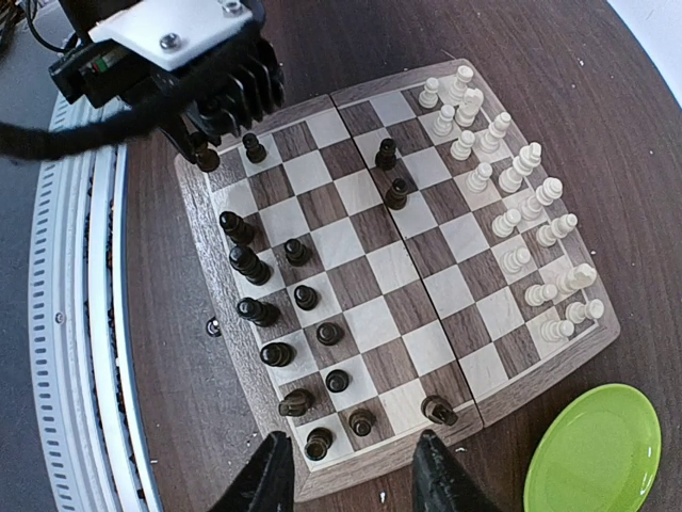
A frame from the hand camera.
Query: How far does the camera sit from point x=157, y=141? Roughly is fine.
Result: Seen from the camera, point x=157, y=141 lies at a depth of 31 centimeters.
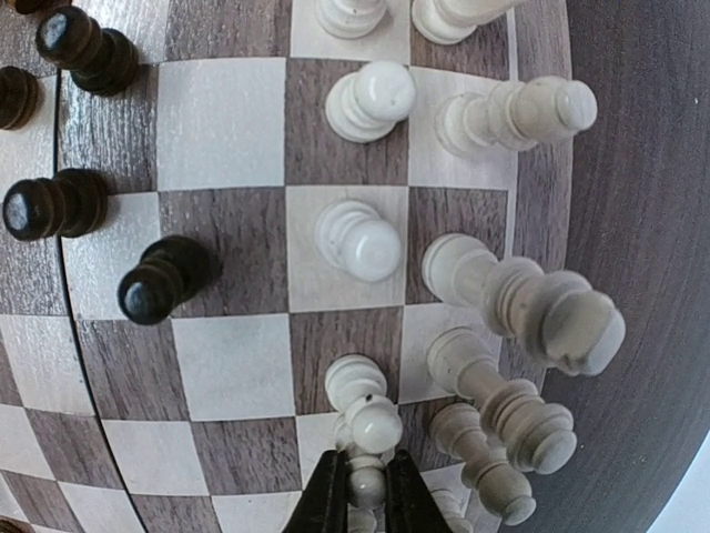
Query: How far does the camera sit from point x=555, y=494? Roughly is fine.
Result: Seen from the camera, point x=555, y=494 lies at a depth of 18 centimeters.
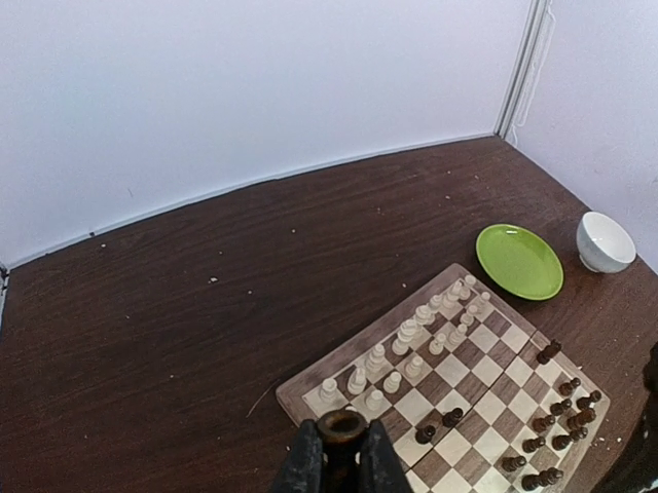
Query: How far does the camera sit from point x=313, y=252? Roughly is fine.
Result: Seen from the camera, point x=313, y=252 lies at a depth of 48 centimeters.
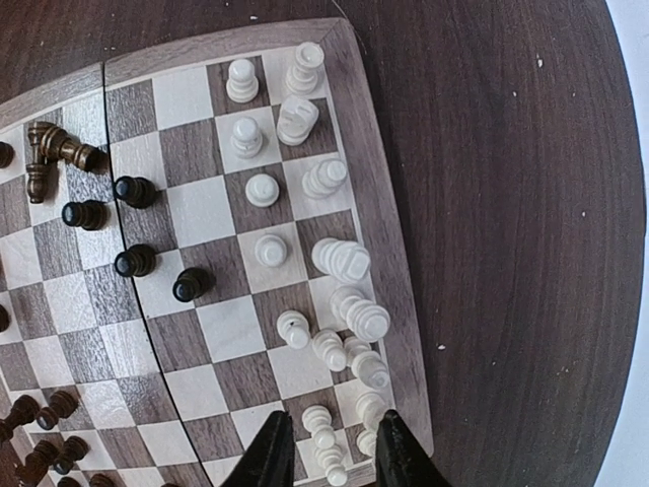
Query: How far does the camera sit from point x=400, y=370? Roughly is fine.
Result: Seen from the camera, point x=400, y=370 lies at a depth of 19 centimeters.
